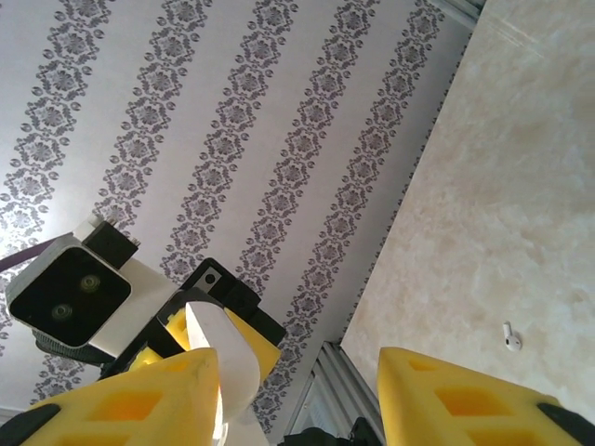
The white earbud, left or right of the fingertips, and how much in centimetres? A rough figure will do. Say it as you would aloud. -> right twenty-three centimetres
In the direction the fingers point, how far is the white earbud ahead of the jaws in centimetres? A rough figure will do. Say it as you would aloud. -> twenty-two centimetres
